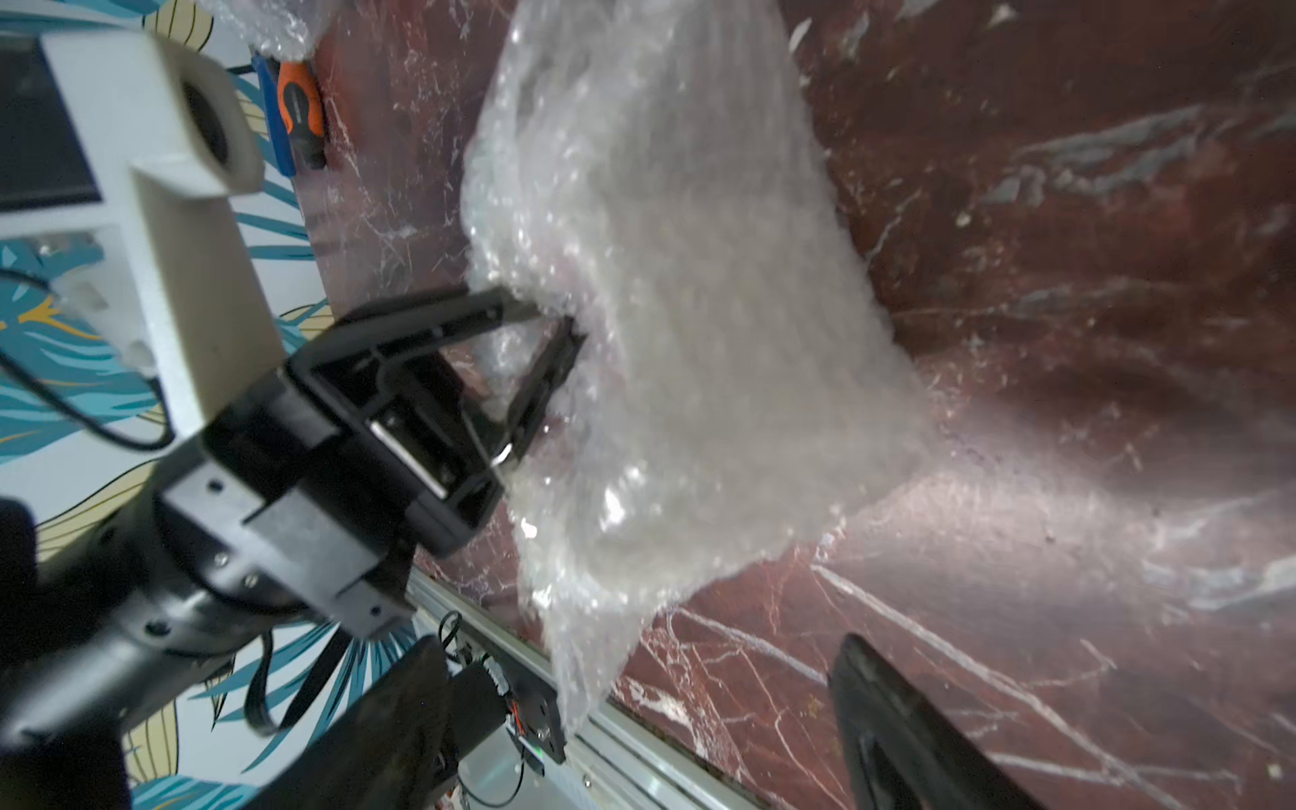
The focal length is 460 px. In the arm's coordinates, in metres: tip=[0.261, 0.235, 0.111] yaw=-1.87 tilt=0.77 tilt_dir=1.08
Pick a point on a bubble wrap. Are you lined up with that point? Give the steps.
Bubble wrap: pixel (281, 29)
Spot straight below the gripper: (834, 477)
Error right in the picture ≈ -0.327 m
Error up in the picture ≈ 0.185 m
Picture right, in the arm's axes = (cos(yaw), sin(yaw)) = (cos(-1.87), sin(-1.87)) = (-0.295, -0.956)
Picture up, in the arm's axes = (-sin(yaw), cos(yaw)) = (0.956, -0.295)
Move = error right × picture right + error up × picture up = -0.327 × (-0.295, -0.956) + 0.185 × (0.956, -0.295) = (0.273, 0.258) m
Goal = tip + move = (0.261, 0.235) + (0.273, 0.258) = (0.534, 0.493) m
Length of the move = √(0.273² + 0.258²) = 0.376 m
Lined up (within 0.02 m)? 0.376 ≥ 0.02, so no
